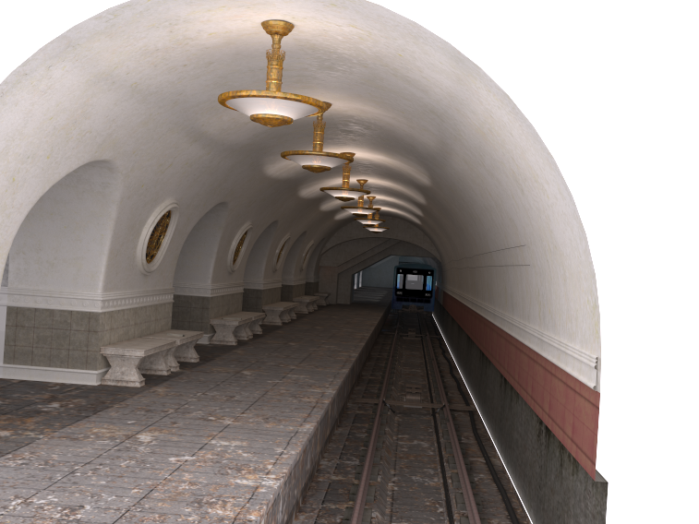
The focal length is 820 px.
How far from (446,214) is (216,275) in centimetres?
541

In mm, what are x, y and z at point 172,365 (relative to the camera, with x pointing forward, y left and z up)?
(12687, 2740, -1606)

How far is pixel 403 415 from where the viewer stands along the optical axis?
16.5 meters

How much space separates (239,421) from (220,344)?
26.1 ft

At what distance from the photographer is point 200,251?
16.9 metres

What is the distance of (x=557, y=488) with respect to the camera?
8160 millimetres

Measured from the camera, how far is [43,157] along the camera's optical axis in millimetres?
8100

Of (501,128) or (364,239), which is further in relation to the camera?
(364,239)

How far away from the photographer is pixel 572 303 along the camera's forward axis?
7.24 metres

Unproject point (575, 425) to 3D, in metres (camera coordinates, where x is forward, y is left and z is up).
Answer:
(7.02, -1.94, -1.41)

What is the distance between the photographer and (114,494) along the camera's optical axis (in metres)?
6.13

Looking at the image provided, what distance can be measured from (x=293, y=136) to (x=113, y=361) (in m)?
4.83

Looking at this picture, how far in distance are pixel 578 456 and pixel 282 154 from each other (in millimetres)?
5959

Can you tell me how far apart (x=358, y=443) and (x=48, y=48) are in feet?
27.4

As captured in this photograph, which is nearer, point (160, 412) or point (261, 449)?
point (261, 449)

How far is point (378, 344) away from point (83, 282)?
19631 millimetres

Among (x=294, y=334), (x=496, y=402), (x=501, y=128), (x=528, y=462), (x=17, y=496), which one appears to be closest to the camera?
(x=17, y=496)

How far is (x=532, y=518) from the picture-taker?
953cm

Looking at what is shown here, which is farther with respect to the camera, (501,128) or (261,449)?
(261,449)

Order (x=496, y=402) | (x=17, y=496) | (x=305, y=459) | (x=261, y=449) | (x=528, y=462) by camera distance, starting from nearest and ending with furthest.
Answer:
(x=17, y=496) < (x=261, y=449) < (x=305, y=459) < (x=528, y=462) < (x=496, y=402)

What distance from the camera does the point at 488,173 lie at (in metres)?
9.70

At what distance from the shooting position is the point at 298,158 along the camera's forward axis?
36.1 ft

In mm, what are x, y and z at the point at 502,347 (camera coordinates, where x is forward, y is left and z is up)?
(12650, -2373, -1322)
